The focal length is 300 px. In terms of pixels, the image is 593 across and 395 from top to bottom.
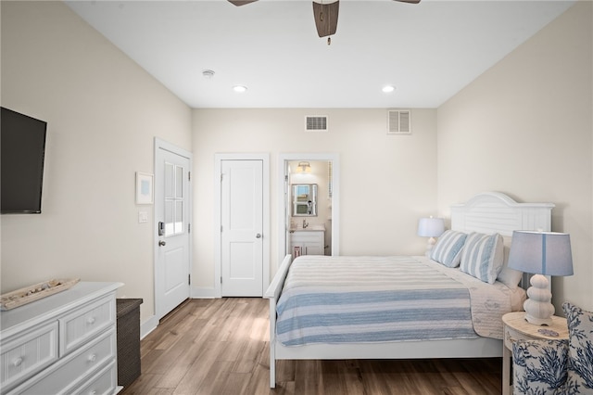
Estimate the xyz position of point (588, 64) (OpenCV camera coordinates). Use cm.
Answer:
(198, -90, 204)

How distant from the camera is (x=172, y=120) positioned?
3.81m

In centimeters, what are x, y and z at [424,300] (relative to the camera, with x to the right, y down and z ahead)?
(99, 80, 232)

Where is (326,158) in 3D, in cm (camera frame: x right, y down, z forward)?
(44, -58, 439)

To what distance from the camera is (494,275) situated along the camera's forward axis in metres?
2.47

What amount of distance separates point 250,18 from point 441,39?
1605 mm

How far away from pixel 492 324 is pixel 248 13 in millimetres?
2964

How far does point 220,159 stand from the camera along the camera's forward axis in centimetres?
441

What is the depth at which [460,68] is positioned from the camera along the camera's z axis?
3.11 m

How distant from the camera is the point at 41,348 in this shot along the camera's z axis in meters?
1.48

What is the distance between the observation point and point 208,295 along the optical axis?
4395mm

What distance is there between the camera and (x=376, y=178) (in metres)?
4.39

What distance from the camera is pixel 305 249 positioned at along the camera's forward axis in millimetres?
5562

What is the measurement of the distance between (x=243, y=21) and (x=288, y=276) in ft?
7.17

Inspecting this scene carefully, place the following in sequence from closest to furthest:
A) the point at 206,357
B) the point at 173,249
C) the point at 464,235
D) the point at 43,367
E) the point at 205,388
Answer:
1. the point at 43,367
2. the point at 205,388
3. the point at 206,357
4. the point at 464,235
5. the point at 173,249

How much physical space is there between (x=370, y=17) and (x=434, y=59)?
1027 mm

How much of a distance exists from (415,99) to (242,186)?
2.69m

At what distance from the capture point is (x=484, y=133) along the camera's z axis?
3.25 meters

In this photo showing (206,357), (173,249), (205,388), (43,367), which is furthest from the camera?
(173,249)

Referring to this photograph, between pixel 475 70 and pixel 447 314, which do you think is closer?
pixel 447 314

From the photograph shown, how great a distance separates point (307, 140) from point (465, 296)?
2880 millimetres

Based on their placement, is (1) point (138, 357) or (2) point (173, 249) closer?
(1) point (138, 357)

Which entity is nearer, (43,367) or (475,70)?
(43,367)
